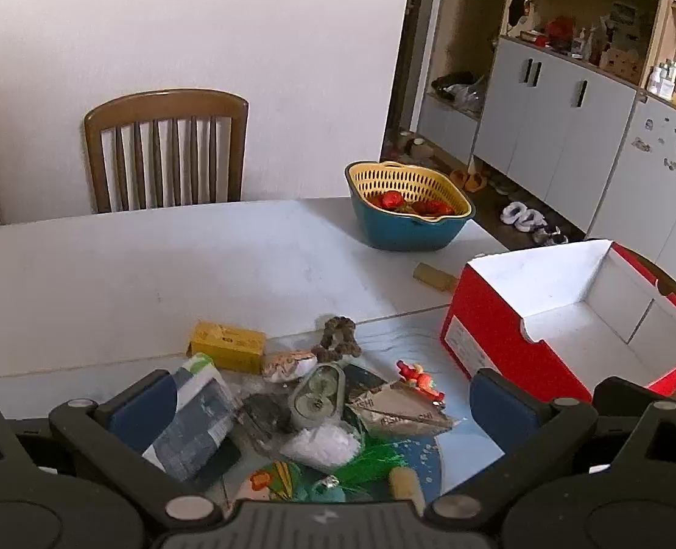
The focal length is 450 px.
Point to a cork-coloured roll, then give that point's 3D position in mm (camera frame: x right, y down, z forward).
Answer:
(436,278), at (129, 5, 592)

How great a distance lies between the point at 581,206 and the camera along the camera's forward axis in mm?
2078

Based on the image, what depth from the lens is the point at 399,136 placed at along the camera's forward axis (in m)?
3.14

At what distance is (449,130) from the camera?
2.93 meters

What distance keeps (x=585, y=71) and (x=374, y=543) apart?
243.7cm

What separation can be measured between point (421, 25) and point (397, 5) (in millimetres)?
1858

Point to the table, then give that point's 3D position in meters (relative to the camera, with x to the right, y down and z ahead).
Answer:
[55, 286], at (-0.344, 0.016, 0.481)

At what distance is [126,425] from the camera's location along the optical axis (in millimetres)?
99

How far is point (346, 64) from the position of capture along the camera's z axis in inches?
51.54

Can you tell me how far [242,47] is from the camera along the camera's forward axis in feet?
3.77

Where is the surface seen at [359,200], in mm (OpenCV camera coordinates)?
(29, -98, 601)

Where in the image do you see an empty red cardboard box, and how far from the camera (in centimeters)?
[506, 341], 40.8 centimeters

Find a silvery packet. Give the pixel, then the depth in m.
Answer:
(195, 426), 0.332 m

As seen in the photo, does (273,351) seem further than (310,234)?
No

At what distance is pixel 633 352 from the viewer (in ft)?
1.73

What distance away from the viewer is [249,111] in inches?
50.10

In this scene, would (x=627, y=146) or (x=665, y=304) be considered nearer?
(x=665, y=304)

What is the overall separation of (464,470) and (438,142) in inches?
117.11

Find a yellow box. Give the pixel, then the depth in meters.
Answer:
(227, 345), 0.417 meters

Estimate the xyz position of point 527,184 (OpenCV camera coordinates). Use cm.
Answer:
(107.8, -50.5, 240.7)

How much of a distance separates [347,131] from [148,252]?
40.85 inches

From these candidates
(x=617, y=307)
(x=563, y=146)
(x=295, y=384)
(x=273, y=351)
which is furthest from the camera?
(x=563, y=146)
